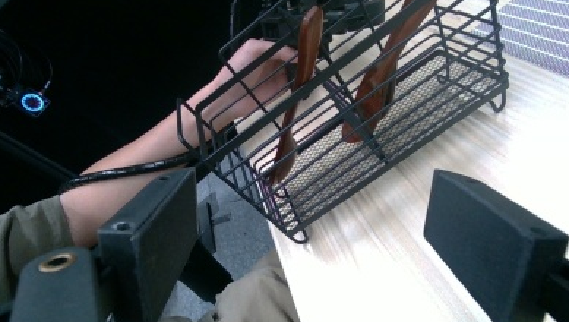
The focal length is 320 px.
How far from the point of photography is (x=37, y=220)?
0.349m

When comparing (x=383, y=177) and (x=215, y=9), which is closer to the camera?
(x=383, y=177)

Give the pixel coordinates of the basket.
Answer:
(410, 97)

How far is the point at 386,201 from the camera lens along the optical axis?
0.857 feet

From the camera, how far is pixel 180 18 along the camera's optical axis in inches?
39.98

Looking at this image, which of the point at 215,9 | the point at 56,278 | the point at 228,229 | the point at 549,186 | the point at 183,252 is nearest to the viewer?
the point at 56,278

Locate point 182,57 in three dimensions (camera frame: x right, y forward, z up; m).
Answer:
(-0.356, 1.099, 0.358)

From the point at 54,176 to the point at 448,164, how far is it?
1182 millimetres

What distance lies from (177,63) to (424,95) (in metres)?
0.990

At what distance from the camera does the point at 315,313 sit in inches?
9.35

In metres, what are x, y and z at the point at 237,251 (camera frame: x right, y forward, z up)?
(-0.187, 1.268, -0.360)

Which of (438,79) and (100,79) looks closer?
(438,79)

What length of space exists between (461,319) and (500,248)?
0.494ft

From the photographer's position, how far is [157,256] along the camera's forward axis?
7.1cm

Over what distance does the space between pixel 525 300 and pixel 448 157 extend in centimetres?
20.7

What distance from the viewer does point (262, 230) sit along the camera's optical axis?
1.264 meters

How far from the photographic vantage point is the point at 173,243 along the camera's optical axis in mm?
79

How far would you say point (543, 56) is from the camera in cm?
26.0
